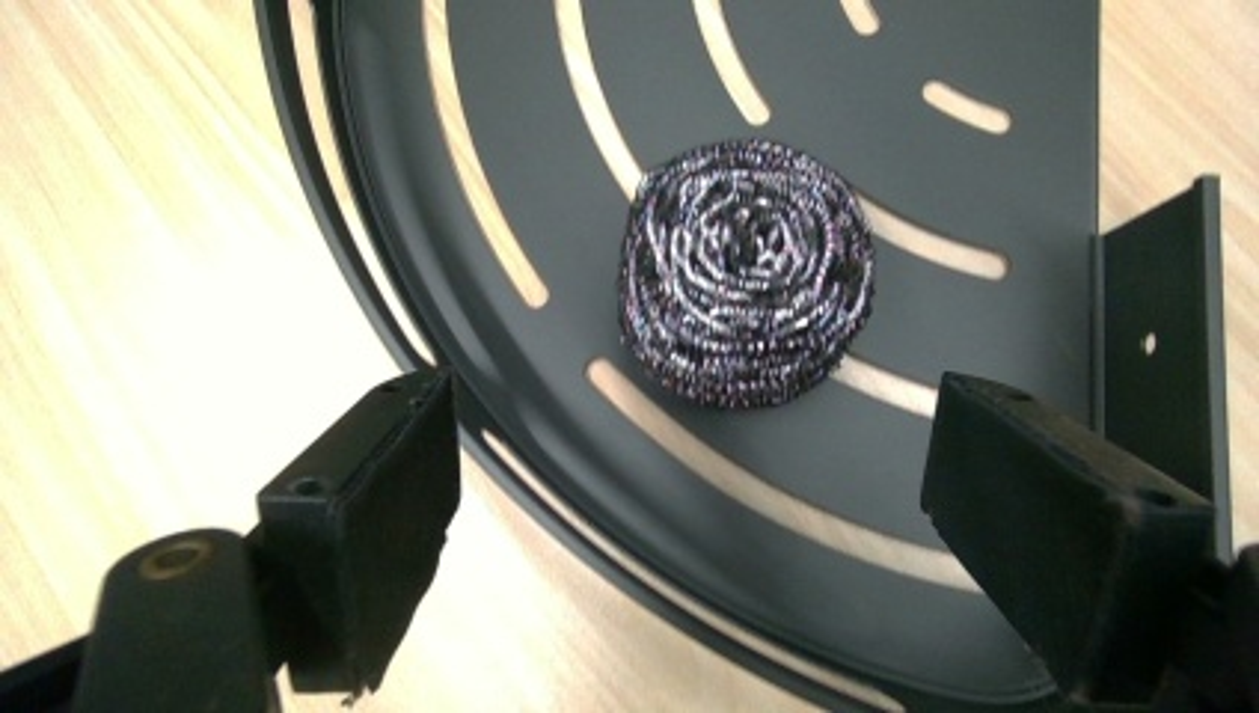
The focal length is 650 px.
To fit around the steel-wool scrubber ball near (x=746, y=286), the fingers should spread two inches.
In camera coordinates, the steel-wool scrubber ball near (x=746, y=286) has a depth of five inches.
